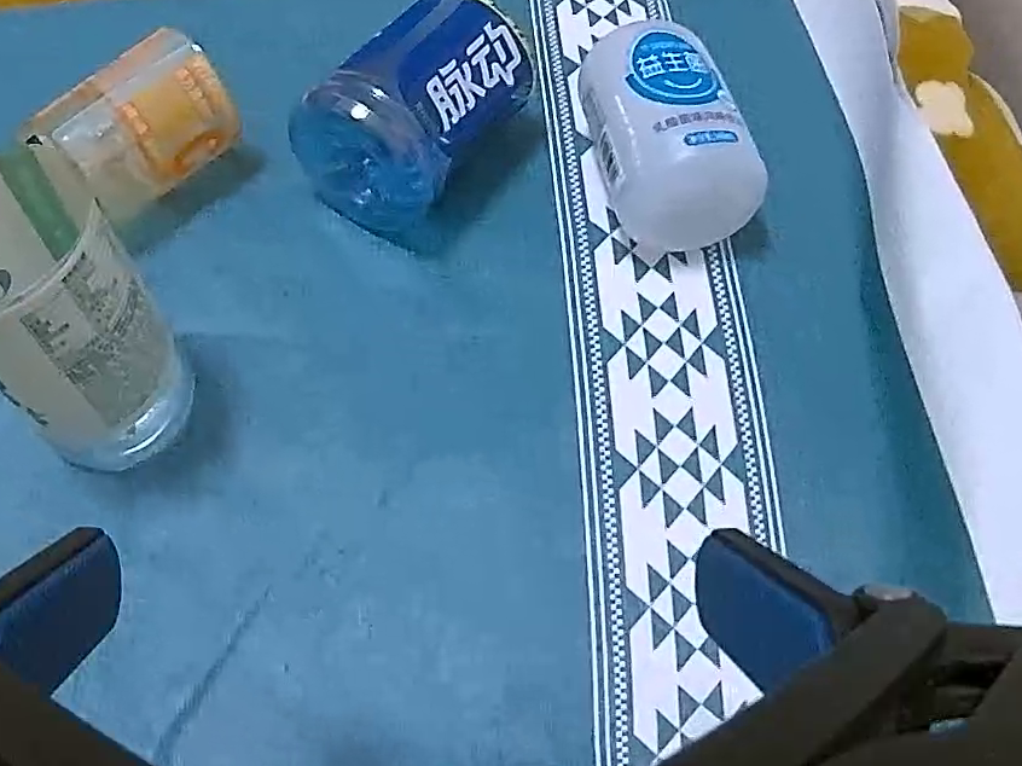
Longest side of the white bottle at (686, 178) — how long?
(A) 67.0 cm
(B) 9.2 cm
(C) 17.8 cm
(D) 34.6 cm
B
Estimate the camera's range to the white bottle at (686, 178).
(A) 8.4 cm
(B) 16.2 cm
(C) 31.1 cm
C
